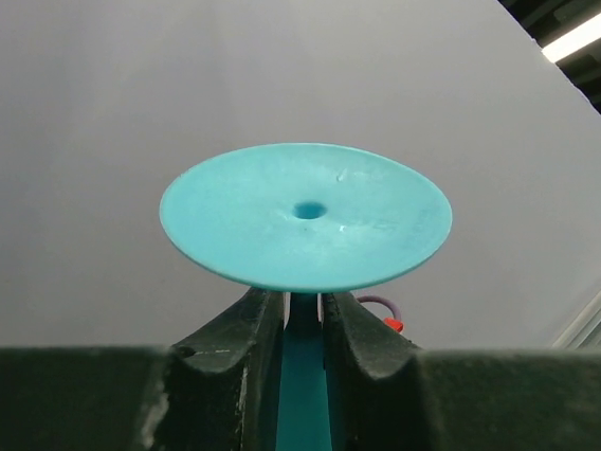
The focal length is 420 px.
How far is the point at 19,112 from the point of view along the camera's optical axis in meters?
0.619

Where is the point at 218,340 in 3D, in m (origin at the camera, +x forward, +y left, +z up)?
(0.084, 0.017, -0.023)

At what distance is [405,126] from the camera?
1.996 feet

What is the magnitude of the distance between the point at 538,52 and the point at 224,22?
1.527 feet

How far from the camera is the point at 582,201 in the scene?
63.3cm

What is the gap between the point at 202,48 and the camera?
0.600 metres

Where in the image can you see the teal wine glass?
(306,216)

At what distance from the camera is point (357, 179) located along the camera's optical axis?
0.374 feet

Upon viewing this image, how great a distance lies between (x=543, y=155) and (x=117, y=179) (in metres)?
0.643

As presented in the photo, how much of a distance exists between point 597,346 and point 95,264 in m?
0.779

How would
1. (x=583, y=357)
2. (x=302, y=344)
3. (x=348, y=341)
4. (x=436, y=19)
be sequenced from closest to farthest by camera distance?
(x=583, y=357) < (x=348, y=341) < (x=302, y=344) < (x=436, y=19)

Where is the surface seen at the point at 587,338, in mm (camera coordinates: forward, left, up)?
(630, -448, -176)

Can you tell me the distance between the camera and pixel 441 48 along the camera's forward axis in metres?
0.599

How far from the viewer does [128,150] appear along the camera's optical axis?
24.10 inches

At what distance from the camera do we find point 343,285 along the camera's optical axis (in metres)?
0.086

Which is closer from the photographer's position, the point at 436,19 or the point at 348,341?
the point at 348,341

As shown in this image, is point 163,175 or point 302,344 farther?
point 163,175

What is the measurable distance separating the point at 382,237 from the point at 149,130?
584 millimetres
